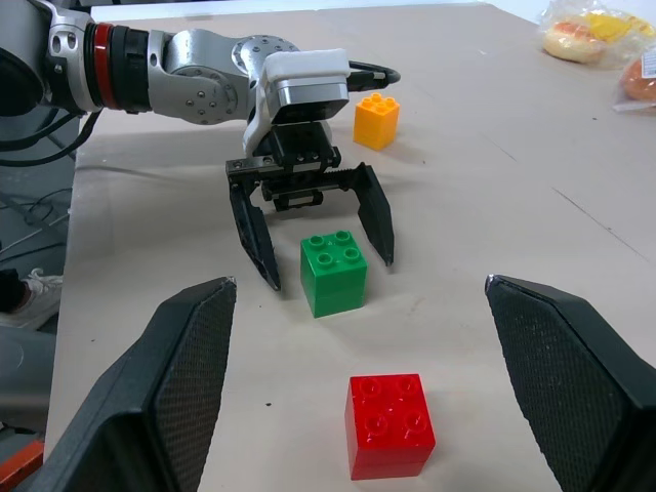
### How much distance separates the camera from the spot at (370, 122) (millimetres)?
Around 367 millimetres

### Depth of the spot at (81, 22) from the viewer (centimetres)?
Around 26.3 centimetres

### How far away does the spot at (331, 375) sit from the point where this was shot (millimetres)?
Around 209 millimetres

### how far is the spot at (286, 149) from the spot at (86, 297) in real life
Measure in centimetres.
Around 14.9 centimetres

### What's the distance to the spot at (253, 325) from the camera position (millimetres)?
Around 229 millimetres

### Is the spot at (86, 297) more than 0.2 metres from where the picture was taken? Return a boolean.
True

